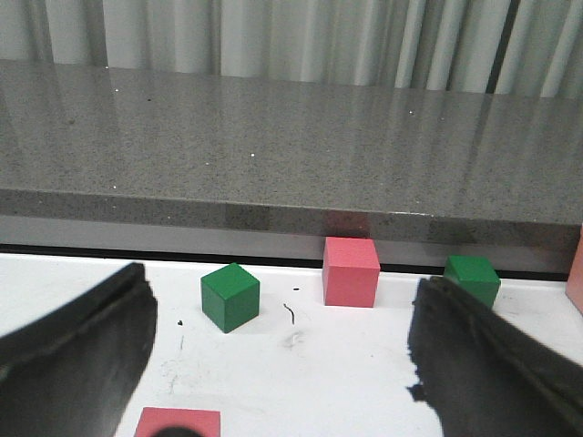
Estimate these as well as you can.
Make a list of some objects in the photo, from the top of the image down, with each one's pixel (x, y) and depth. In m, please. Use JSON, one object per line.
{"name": "red block", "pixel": [351, 272], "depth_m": 0.522}
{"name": "green block", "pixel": [475, 275], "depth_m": 0.537}
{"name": "green block", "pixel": [230, 294], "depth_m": 0.481}
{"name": "red block", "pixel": [152, 420], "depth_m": 0.339}

